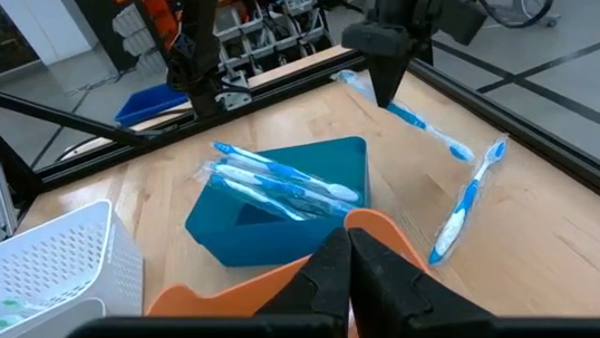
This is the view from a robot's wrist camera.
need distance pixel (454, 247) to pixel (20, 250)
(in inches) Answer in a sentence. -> I'd say 17.4 inches.
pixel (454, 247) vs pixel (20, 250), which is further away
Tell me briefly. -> Pixel (20, 250), by depth.
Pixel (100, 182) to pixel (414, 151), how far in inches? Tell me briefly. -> About 21.2 inches apart.
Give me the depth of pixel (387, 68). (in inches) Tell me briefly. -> Looks like 15.6 inches.
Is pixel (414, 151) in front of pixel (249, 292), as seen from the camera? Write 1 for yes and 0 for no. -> 0
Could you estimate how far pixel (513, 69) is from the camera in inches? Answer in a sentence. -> It's 85.7 inches away.
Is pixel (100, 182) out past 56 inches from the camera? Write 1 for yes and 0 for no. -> 0
